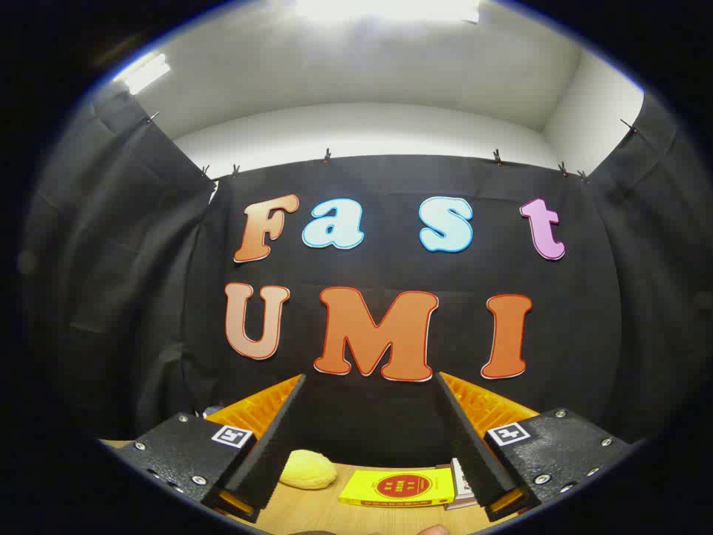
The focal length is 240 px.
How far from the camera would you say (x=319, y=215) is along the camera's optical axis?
946 millimetres

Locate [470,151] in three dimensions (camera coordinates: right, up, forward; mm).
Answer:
(807, 988, 1449)

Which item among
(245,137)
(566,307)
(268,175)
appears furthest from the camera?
(245,137)

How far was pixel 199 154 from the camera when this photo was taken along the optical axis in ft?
5.82

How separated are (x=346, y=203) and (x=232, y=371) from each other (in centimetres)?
89.4

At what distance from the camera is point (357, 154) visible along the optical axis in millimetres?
1158

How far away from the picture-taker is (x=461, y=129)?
157.1 cm

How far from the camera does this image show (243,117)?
191.9cm

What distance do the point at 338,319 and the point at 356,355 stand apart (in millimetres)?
141

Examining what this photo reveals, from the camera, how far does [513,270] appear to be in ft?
2.23

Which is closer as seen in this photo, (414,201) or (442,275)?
(442,275)

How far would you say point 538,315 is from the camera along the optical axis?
1.980 feet

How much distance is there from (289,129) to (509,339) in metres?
2.18

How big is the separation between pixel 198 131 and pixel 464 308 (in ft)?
10.80

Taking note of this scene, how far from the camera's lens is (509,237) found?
0.72m

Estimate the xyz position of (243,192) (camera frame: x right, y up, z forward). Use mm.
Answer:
(-607, 465, 1156)

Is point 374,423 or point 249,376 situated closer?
point 374,423

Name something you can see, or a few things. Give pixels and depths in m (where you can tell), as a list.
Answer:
- wooden tabletop [315, 513]
- white wall [367, 126]: 1.629 m
- small square marker [232, 436]
- flat yellow packet [398, 487]
